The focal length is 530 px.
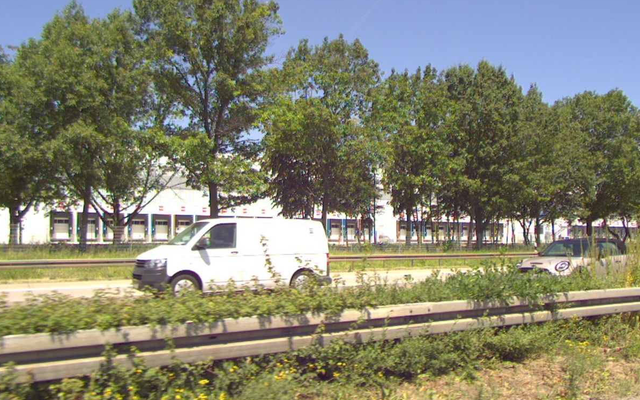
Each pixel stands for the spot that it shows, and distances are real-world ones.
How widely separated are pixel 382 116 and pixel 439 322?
4440 cm

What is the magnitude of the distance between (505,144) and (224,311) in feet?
171

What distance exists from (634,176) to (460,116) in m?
26.5

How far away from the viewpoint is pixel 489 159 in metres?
53.8

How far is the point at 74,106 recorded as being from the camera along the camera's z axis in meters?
32.3

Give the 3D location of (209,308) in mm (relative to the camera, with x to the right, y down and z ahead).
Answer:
(-833, 783, 3919)

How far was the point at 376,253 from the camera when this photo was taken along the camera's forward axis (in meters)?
14.3

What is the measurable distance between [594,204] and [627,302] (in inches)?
2990

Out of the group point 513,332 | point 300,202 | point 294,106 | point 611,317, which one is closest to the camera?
point 513,332

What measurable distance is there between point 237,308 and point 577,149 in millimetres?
62741

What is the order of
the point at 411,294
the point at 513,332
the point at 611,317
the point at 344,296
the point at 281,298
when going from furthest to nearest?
1. the point at 611,317
2. the point at 513,332
3. the point at 411,294
4. the point at 344,296
5. the point at 281,298

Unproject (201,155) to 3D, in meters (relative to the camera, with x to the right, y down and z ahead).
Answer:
(-7.70, -2.76, 34.31)

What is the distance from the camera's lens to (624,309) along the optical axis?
716cm

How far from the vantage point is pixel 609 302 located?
259 inches

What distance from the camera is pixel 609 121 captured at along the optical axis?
61900 mm

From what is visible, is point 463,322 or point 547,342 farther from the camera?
point 547,342

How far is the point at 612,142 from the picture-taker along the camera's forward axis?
60.7 m

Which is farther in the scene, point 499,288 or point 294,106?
point 294,106

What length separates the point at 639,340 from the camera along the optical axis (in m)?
6.23

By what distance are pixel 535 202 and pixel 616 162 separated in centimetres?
931

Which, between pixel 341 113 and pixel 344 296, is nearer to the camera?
pixel 344 296

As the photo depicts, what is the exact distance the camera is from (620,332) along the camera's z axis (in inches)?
267

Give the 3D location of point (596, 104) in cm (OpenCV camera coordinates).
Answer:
(3220, -1062, 6269)
